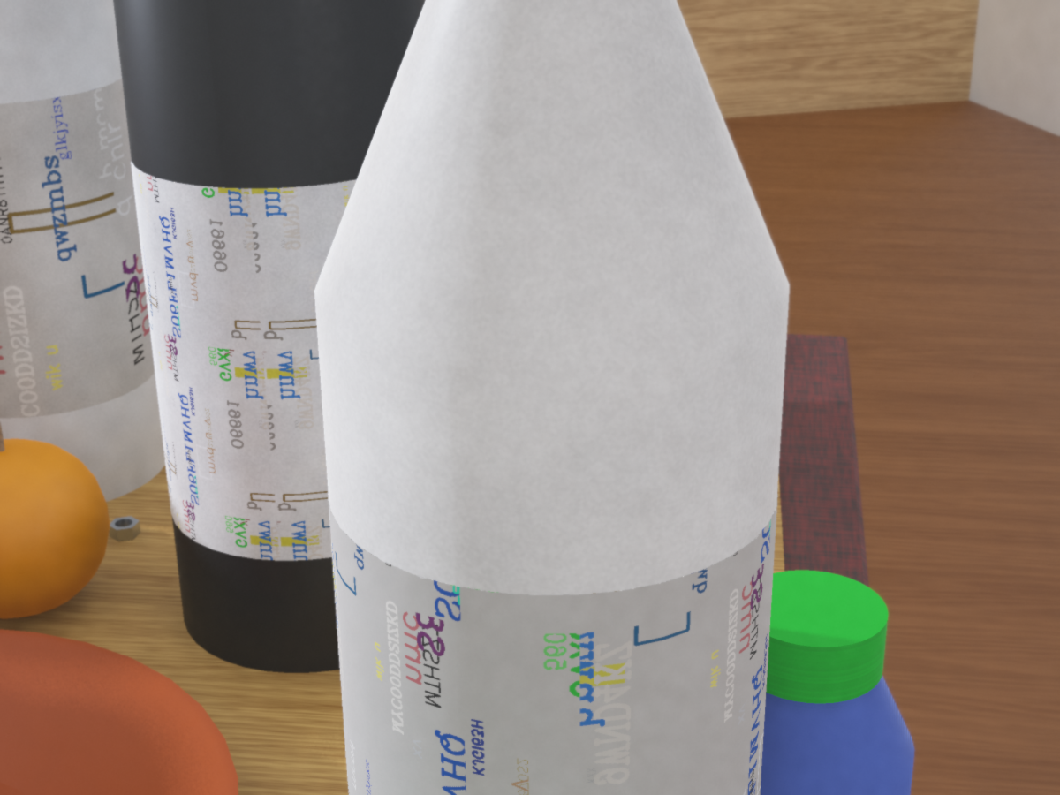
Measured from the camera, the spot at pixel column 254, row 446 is 44.9 centimetres away.
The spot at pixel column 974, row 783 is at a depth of 156.9 centimetres.
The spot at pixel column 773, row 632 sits 30.3 centimetres from the camera.
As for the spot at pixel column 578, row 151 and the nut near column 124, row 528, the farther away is the nut near column 124, row 528.
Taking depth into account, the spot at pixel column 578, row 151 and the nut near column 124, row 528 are 38.5 centimetres apart.
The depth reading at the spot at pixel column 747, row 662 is 25.2 centimetres.
